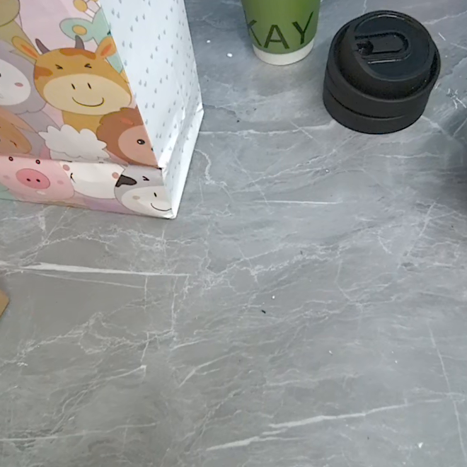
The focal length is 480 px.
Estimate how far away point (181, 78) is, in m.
0.354
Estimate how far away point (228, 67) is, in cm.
47.0
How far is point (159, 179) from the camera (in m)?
0.347
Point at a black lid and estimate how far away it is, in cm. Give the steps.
Location: (384, 64)
Endpoints: (374, 117), (394, 11)
Size in pixels = sqrt((394 - 374)^2 + (117 - 11)^2) = 108 px
Actual size ≈ 8.6 cm
Depth = focal length * actual size / size in pixels = 480 * 8.6 / 108 = 38.2 cm
